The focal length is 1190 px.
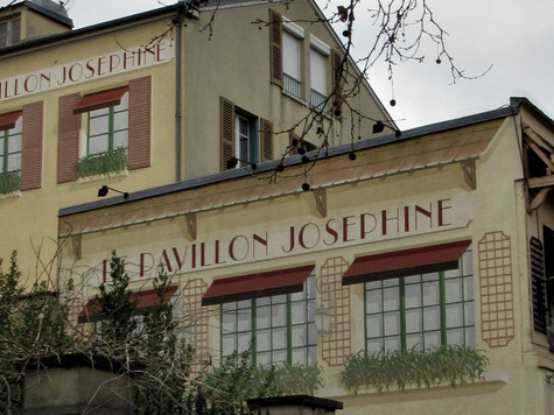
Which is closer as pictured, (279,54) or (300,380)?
(300,380)

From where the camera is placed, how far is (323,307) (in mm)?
18505

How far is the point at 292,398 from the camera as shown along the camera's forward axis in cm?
1080

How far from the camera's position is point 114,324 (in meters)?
11.4

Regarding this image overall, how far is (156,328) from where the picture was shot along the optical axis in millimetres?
10784

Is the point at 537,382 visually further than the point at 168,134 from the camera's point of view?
No

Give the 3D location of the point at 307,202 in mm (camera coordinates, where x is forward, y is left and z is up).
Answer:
(19130, -488, 82)

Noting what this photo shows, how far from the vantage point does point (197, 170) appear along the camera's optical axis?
25.1 metres

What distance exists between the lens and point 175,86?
82.3 ft

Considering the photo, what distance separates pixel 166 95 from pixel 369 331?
903 cm

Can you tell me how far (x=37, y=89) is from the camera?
26.7 m

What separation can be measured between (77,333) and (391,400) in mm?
7968

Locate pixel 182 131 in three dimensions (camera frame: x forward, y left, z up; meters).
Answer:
(24.82, 1.91, 1.54)

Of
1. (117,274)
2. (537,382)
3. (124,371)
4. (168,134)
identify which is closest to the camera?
(124,371)

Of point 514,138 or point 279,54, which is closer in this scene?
point 514,138

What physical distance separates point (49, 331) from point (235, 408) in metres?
1.84

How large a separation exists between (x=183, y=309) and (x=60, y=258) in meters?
2.46

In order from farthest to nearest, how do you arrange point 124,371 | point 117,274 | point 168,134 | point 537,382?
point 168,134 → point 537,382 → point 117,274 → point 124,371

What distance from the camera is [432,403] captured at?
55.8ft

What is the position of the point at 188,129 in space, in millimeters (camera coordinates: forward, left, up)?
(25031, 1805, 1580)

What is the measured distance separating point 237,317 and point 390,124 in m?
11.8

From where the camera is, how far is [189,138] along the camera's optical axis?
25030 mm

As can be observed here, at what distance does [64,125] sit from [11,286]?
44.5 ft
